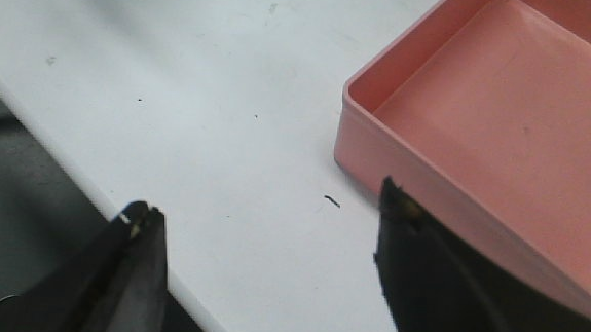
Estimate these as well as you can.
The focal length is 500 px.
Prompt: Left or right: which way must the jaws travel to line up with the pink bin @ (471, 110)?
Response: Right

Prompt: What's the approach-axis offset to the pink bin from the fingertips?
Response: Approximately 344 mm

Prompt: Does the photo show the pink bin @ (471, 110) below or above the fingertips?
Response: Above

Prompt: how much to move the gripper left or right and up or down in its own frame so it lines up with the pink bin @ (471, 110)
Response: Right: 192 mm, down: 109 mm

